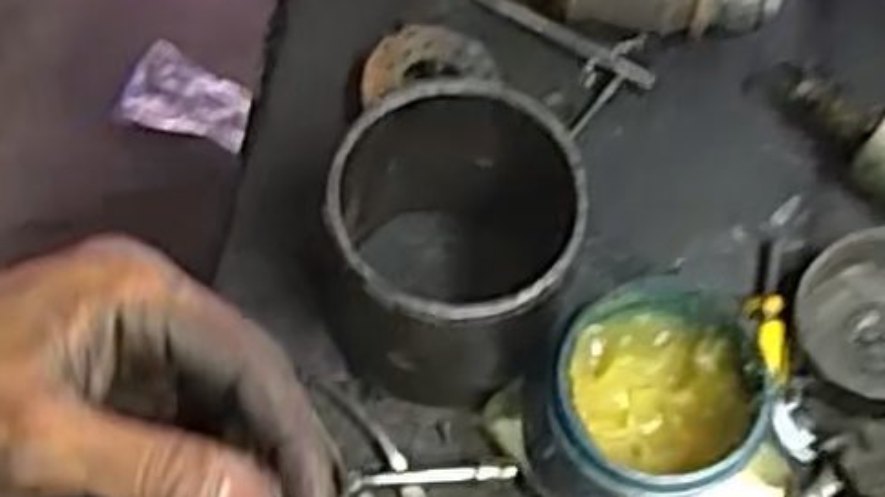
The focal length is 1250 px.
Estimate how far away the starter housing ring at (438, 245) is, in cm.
55.9
